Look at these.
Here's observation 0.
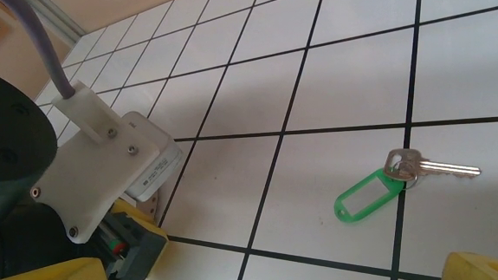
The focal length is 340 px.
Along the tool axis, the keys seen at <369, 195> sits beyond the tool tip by 4.5 inches.
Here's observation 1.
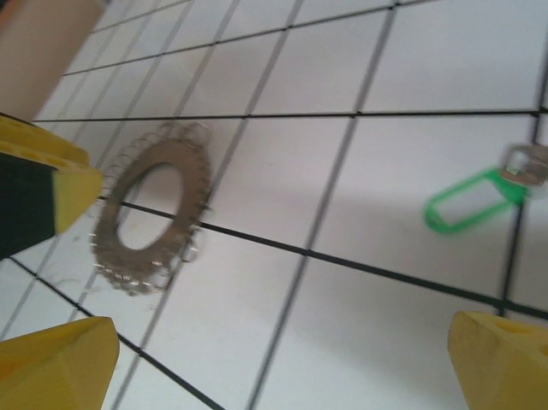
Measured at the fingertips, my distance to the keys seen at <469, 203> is 5.0 inches.
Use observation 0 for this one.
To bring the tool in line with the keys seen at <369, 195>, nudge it right.
